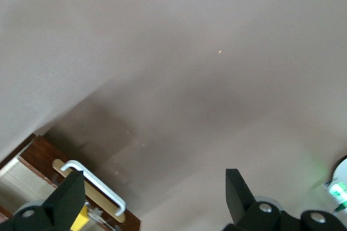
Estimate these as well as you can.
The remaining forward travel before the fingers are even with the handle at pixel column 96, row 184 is 325 mm.
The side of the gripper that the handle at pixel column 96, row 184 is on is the left.
